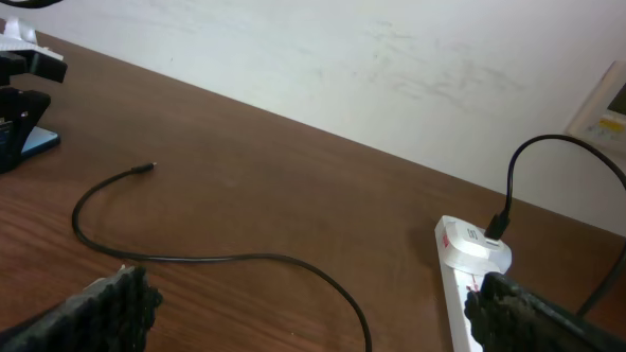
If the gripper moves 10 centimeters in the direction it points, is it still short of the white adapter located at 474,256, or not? yes
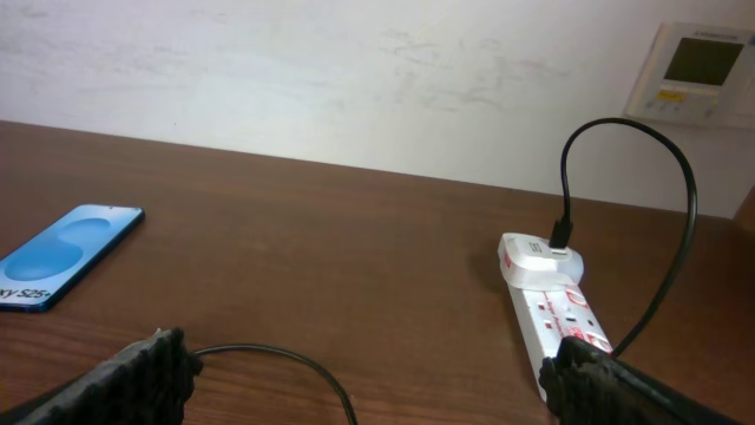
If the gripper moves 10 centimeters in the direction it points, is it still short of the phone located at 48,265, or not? yes
